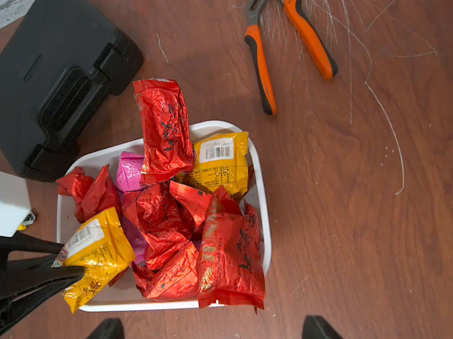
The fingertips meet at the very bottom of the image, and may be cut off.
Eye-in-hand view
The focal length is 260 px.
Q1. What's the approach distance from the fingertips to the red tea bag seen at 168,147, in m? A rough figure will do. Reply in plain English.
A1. The along-axis distance from the fingertips to the red tea bag seen at 168,147 works out to 0.19 metres.

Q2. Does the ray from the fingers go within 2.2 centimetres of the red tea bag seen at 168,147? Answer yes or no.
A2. no

